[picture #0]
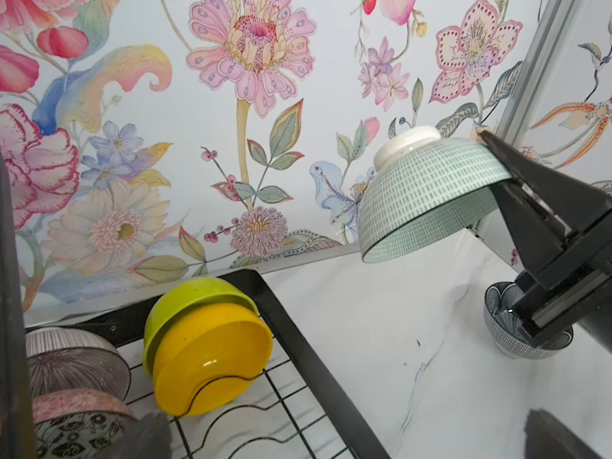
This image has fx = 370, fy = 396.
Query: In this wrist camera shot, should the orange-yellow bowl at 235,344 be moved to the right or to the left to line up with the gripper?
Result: right
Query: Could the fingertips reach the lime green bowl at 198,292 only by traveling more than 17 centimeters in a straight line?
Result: yes
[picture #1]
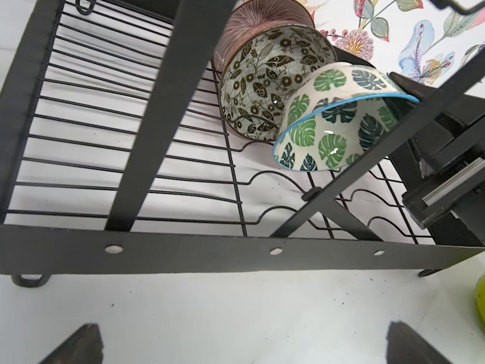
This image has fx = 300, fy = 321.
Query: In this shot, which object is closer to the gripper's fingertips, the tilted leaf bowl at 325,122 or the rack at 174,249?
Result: the rack
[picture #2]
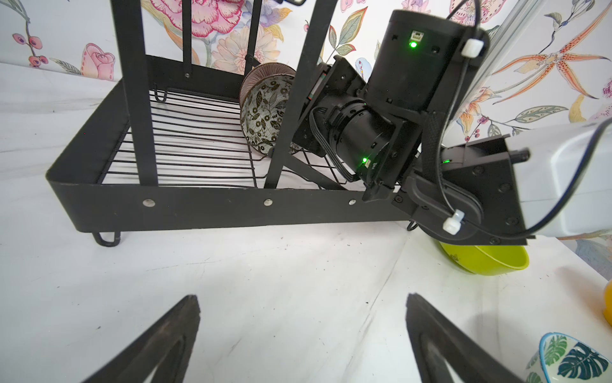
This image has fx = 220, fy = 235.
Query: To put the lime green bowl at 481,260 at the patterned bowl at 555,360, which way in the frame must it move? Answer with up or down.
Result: down
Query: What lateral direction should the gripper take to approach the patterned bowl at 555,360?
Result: right
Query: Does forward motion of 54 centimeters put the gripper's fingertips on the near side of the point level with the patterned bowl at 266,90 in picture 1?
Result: no
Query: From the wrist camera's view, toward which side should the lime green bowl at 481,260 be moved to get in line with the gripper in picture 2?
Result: left
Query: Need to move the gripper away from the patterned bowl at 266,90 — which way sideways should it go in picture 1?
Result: left
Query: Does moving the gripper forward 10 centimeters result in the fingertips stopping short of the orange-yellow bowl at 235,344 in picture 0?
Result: yes
